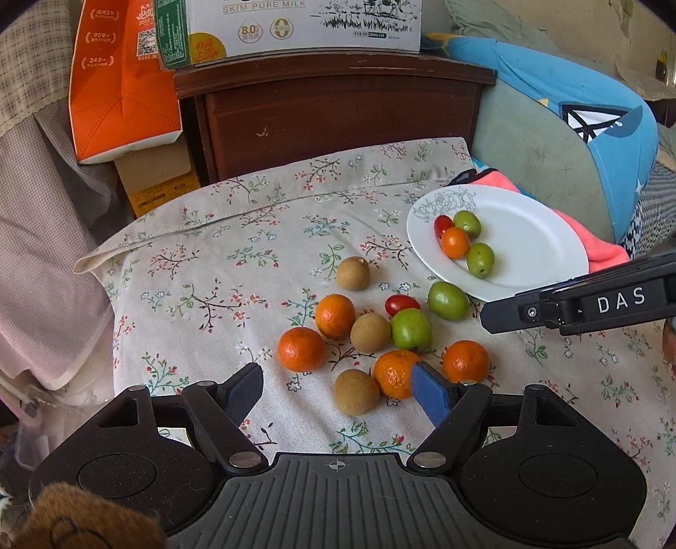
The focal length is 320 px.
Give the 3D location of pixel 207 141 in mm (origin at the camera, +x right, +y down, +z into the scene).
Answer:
(-160, -183, 329)

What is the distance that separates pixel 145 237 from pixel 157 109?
0.192 metres

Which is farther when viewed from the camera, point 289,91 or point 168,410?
point 289,91

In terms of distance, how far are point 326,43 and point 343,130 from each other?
5.23 inches

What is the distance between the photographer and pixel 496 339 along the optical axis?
0.223m

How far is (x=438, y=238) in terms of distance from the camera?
30.3 cm

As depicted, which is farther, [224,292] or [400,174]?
[400,174]

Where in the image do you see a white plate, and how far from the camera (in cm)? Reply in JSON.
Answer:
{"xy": [537, 236], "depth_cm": 30.2}

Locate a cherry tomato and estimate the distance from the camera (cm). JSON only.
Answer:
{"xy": [402, 304], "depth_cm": 23.2}

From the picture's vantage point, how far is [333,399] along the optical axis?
195mm

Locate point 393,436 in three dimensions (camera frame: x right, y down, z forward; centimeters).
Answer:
(3.3, 8.8, 17.6)

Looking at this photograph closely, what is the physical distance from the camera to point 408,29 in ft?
1.151

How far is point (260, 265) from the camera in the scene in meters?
0.283

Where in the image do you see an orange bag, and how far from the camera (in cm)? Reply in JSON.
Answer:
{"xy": [123, 85], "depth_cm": 29.4}

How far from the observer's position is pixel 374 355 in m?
0.218

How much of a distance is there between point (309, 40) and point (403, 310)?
369 millimetres

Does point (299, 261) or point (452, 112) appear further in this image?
point (452, 112)

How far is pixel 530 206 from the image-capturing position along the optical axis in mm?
328

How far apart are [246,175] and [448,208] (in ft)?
0.796

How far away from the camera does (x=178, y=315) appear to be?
24.2 centimetres

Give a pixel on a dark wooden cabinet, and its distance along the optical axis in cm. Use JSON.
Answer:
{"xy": [338, 113], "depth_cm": 36.8}

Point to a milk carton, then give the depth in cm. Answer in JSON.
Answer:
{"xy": [292, 25], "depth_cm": 29.4}
